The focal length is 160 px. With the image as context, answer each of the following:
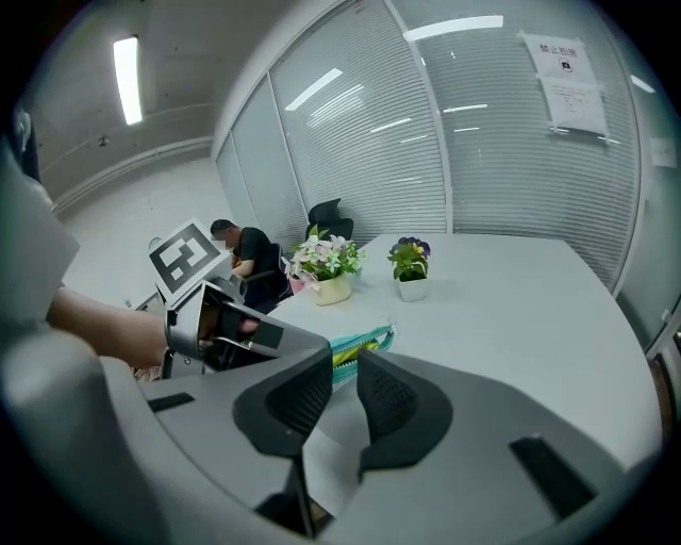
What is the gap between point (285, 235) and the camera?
1745 millimetres

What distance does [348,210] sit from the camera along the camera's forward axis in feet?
3.537

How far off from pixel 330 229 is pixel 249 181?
1.517m

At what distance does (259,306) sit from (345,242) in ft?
3.373

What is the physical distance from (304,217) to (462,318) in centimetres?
140.0

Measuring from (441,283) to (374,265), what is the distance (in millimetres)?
269

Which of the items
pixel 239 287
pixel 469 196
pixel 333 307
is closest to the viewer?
pixel 239 287

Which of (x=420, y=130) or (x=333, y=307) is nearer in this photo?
(x=333, y=307)

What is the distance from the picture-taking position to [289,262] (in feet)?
1.539

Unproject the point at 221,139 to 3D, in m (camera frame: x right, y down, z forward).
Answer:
(-1.812, -1.954, 1.648)

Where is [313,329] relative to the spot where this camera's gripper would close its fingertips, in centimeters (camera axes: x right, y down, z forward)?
(-7.0, 9.4, 28.4)

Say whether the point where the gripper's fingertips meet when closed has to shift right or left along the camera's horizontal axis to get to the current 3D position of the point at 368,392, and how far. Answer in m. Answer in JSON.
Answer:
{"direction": "right", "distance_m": 0.023}

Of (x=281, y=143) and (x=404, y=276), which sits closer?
(x=404, y=276)

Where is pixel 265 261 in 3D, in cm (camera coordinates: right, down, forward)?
(-61.4, -7.8, 118.8)

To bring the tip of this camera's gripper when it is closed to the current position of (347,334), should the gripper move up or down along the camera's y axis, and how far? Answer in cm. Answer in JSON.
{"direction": "down", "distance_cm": 9.0}

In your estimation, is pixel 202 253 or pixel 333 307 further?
pixel 333 307

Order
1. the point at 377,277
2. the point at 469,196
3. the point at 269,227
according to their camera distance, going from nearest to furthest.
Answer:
the point at 377,277
the point at 469,196
the point at 269,227

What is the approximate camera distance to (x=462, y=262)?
47.8 cm

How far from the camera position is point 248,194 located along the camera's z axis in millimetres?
1846

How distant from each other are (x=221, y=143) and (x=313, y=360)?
3.124m

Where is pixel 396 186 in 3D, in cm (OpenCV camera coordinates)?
(29.1, -46.8, 81.1)

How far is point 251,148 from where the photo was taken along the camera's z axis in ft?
4.540

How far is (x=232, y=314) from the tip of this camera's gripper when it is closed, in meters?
0.088

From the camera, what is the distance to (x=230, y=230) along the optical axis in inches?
43.90

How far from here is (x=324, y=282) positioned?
0.435m

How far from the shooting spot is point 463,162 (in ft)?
1.820

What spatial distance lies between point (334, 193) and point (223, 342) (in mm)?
1148
